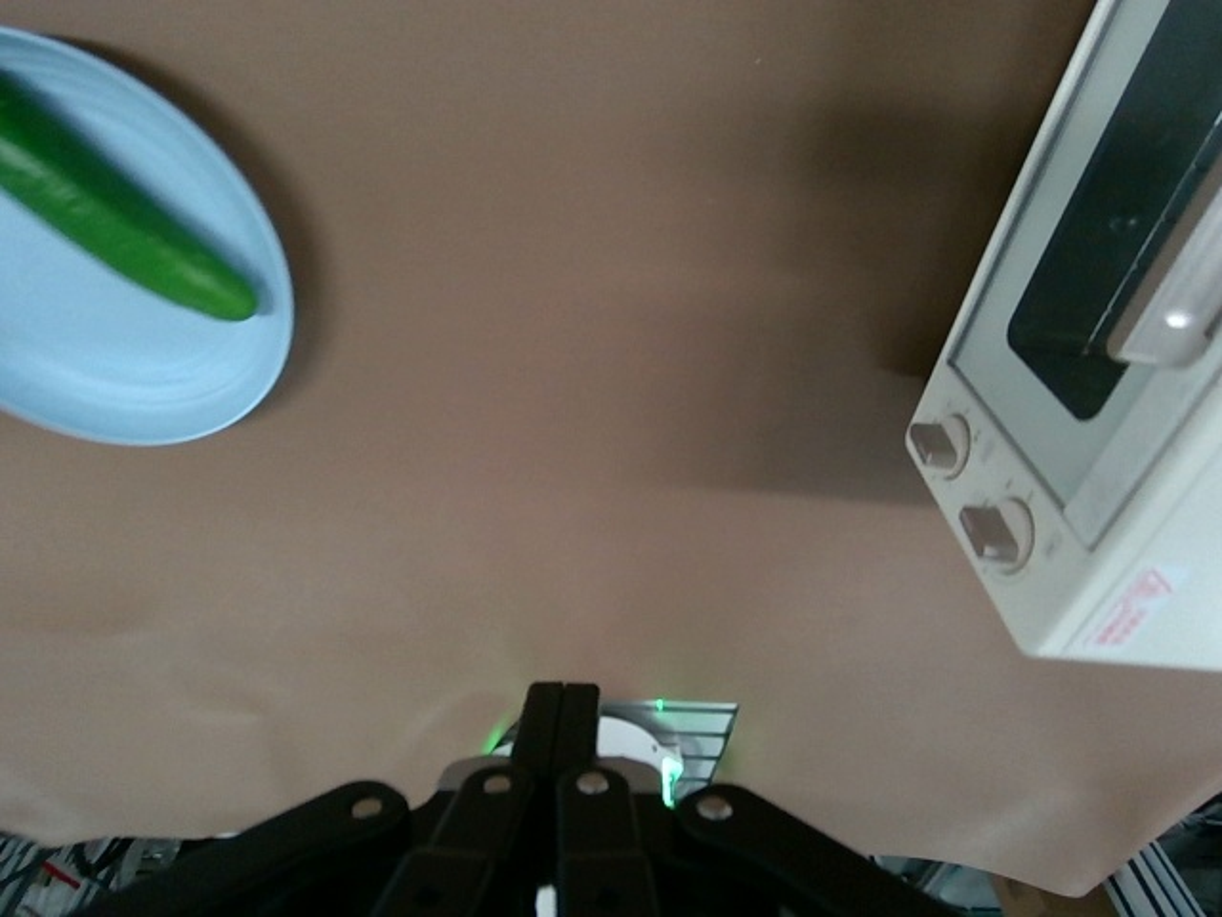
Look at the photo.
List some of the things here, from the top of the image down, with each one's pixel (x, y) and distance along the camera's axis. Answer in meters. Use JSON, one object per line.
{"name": "green cucumber", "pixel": [44, 163], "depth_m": 0.346}
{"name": "light blue plate", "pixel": [86, 350], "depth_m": 0.437}
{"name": "white toaster oven", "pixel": [1066, 428], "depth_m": 0.322}

